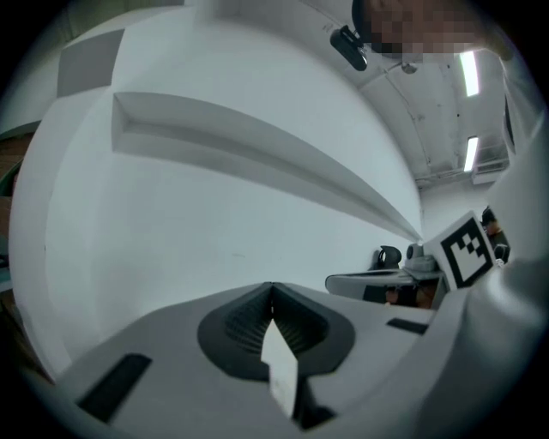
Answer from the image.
What's the z-distance of the spot at (287,130) from the camera? Answer in a sentence. Its depth is about 39.2 cm.
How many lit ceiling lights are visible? Two.
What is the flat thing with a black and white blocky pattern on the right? It is a square fiducial marker tag.
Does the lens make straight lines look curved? Yes, strong fisheye distortion.
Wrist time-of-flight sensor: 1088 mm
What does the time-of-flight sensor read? The time-of-flight sensor reads 1088 mm.
quick check: the spot at (378,212) or the spot at (232,253) closer to cam? Answer in a sentence. The spot at (232,253) is closer.
Relative to the camera, is the ledge @ (257,145) farther off than the spot at (319,279)? True or false? False.
